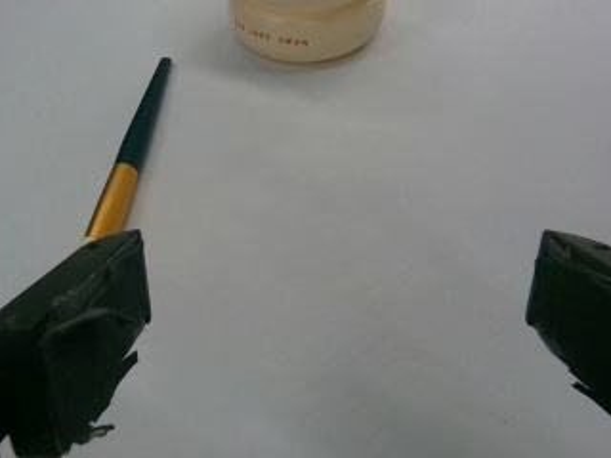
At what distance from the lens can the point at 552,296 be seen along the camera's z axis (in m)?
0.082

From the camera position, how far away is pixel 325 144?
0.223 metres

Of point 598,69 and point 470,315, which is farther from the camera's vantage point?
point 598,69

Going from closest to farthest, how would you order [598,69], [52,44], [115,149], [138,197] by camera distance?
[138,197] < [115,149] < [598,69] < [52,44]

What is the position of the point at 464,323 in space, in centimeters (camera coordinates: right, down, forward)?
(6.3, 3.7, 16.5)

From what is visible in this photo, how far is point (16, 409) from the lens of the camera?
6.0cm

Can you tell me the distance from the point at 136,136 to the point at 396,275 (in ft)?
0.500

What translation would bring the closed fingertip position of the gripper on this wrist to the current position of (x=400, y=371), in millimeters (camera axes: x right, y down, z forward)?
(29, 47, 43)

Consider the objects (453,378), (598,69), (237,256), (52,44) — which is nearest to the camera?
(453,378)

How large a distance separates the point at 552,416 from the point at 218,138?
19.6 centimetres

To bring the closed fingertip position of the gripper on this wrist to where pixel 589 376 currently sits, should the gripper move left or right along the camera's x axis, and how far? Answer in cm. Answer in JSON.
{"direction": "right", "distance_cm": 4.5}

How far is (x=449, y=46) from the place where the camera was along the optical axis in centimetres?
26.7

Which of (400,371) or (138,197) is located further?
(138,197)

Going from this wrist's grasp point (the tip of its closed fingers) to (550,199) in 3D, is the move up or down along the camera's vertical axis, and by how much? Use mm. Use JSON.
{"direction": "up", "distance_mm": 20}

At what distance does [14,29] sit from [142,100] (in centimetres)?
15.7

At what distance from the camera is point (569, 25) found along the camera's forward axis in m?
0.274

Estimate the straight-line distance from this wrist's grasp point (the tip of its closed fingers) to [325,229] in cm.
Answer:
7.9

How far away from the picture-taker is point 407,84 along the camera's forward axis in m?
0.248

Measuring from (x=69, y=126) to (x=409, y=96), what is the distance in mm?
199

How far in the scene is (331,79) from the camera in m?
0.253

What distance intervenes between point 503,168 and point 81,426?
0.675 ft

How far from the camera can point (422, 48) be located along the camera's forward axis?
0.267 m

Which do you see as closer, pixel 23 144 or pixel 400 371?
pixel 400 371

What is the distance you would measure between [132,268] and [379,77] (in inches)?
8.38

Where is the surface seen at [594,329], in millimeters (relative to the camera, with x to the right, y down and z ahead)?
(51, 18, 73)

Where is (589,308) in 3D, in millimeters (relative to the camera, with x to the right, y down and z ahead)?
(50, 14, 74)

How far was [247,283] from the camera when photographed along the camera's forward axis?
0.584 feet
